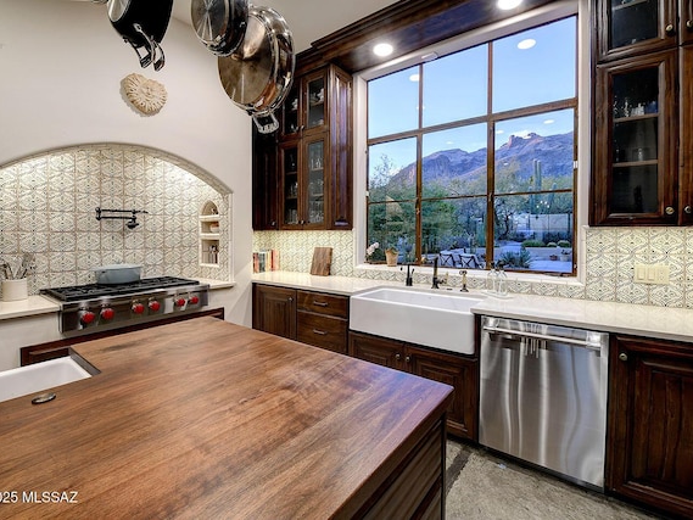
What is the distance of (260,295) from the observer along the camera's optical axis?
3.60 meters

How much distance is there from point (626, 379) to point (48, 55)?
406 cm

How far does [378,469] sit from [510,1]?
3004 millimetres

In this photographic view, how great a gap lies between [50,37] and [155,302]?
196 cm

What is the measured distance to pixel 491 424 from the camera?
6.82ft

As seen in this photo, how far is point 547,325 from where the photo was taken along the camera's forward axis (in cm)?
186

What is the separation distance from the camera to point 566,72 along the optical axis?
2429 mm

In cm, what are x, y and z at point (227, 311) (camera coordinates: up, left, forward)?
(-50, 117, 344)

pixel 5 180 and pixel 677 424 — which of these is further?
pixel 5 180

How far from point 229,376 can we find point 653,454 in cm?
203

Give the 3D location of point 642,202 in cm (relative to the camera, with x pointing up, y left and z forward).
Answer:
(34, -176, 195)

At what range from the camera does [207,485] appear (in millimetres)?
670

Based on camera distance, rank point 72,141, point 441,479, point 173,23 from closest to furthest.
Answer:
1. point 441,479
2. point 72,141
3. point 173,23

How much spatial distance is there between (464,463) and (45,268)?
350cm

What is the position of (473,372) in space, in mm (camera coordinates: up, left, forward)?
(-702, -797, 2114)

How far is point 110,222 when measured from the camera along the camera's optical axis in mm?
3268

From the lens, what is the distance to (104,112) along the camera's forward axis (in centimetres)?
267

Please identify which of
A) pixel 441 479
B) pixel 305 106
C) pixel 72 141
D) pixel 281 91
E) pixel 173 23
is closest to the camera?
pixel 441 479

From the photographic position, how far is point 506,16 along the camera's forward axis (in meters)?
2.54

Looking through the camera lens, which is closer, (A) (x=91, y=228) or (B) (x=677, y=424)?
(B) (x=677, y=424)

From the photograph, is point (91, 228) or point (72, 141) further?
point (91, 228)

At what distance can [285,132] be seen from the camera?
150 inches

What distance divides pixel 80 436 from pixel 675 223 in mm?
2729
